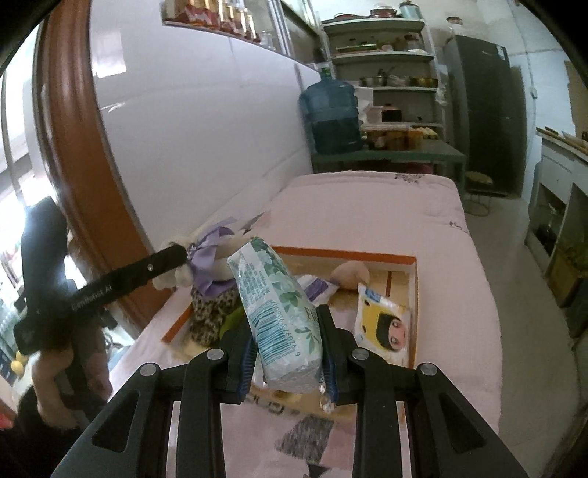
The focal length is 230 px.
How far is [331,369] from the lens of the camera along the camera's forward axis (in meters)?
0.071

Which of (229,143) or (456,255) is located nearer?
(456,255)

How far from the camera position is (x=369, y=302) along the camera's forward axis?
238 mm

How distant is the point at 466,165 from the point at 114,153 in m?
2.263

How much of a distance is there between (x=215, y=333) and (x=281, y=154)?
71.8 cm

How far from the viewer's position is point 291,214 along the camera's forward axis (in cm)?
55.3

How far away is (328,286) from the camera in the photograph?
0.297 meters

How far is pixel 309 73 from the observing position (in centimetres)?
107.4

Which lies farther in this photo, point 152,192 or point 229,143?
point 229,143

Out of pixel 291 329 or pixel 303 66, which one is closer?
pixel 291 329

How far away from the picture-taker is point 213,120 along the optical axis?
46.0 cm

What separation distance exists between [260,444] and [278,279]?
0.186 meters

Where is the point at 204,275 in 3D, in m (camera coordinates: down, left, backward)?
(0.020, 0.069, -0.174)

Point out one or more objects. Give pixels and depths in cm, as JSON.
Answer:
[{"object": "pink bed", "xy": [386, 205], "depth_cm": 49.1}, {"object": "tissue pack", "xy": [275, 309], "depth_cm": 9.7}, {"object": "box", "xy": [411, 291], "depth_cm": 27.1}]

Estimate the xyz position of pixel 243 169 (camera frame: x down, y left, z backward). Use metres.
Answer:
(-0.228, 0.129, -0.593)

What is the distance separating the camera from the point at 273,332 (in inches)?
3.55

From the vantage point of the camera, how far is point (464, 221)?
0.402m

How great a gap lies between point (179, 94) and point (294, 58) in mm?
906
